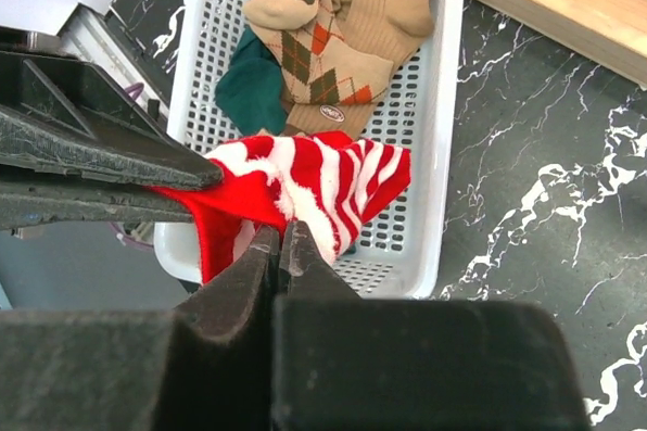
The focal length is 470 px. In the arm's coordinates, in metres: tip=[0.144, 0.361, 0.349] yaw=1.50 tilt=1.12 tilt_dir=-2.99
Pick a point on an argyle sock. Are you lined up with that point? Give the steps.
Argyle sock: pixel (334, 73)
Spot straight below the gripper: (416, 252)
Offset right in the picture ≈ -0.082 m
Offset up in the picture ≈ 0.178 m
Picture right, in the arm's axes = (cos(yaw), sin(yaw)) = (cos(1.50), sin(1.50)) = (0.071, 0.997)
Picture up, in the arm's axes = (-sin(yaw), cos(yaw)) = (-0.997, 0.071)
Move = offset right × picture right + offset up × picture up = -0.082 × (0.071, 0.997) + 0.178 × (-0.997, 0.071) = (-0.183, -0.069) m
New position = tip + move = (0.144, 0.361) + (-0.183, -0.069) = (-0.039, 0.292) m
Distance to move = √((-0.183)² + (-0.069)²) = 0.196 m
Lined up (within 0.02 m)? 0.196 ≥ 0.02, so no
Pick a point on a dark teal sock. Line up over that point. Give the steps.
Dark teal sock: pixel (248, 89)
Spot straight below the gripper: (416, 252)
Offset right in the picture ≈ -0.167 m
Offset up in the picture ≈ 0.167 m
Picture right, in the arm's axes = (cos(yaw), sin(yaw)) = (cos(1.50), sin(1.50)) = (0.071, 0.997)
Picture up, in the arm's axes = (-sin(yaw), cos(yaw)) = (-0.997, 0.071)
Move = offset right × picture right + offset up × picture up = -0.167 × (0.071, 0.997) + 0.167 × (-0.997, 0.071) = (-0.178, -0.155) m
New position = tip + move = (0.144, 0.361) + (-0.178, -0.155) = (-0.034, 0.206) m
Distance to move = √((-0.178)² + (-0.155)²) = 0.236 m
Lined up to begin with (within 0.02 m)? 0.236 ≥ 0.02, so no
